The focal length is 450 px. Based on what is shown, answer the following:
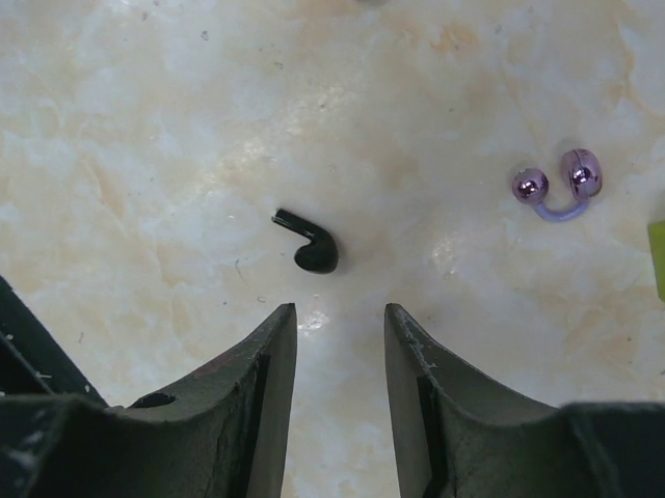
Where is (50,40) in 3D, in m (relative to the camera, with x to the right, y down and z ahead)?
(-0.105, -0.078, 0.171)

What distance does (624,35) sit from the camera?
149 mm

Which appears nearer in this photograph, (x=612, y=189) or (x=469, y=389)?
(x=469, y=389)

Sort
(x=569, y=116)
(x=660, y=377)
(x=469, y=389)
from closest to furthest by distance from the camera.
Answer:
(x=469, y=389), (x=569, y=116), (x=660, y=377)

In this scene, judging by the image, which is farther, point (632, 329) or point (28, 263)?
point (28, 263)

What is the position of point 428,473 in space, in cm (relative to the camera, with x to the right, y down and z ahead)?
(1.5, 3.5, 6.9)

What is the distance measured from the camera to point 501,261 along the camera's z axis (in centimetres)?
17.4

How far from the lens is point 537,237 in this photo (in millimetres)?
170

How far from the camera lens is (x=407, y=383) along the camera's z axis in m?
0.092

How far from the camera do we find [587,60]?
0.152 meters

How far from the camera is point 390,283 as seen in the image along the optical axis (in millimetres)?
181

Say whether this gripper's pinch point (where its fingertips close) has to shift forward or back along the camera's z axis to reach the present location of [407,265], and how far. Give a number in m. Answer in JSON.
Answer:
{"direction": "forward", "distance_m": 0.030}

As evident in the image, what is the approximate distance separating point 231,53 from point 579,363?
0.605 feet

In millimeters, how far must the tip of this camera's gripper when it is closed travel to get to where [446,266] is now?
53

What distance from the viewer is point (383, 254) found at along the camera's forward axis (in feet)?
0.585

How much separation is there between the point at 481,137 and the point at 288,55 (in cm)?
7.6

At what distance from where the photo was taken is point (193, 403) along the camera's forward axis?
7.1 cm

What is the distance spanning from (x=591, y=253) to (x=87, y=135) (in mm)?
202

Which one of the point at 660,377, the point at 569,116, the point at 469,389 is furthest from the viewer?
the point at 660,377

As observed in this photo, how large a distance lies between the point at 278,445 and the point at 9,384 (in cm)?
17.7

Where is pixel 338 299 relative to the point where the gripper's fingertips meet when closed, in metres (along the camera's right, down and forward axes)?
(0.000, -0.001, 0.037)

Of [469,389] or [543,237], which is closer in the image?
[469,389]

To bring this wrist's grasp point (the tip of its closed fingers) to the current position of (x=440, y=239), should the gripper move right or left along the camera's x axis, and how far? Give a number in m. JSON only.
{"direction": "right", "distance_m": 0.039}

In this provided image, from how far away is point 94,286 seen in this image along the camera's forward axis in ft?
0.644

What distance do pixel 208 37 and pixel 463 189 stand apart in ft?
0.358

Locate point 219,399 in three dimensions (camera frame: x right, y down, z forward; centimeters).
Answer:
(-1.8, 2.4, 7.2)

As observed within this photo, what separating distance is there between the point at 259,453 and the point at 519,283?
0.426 ft
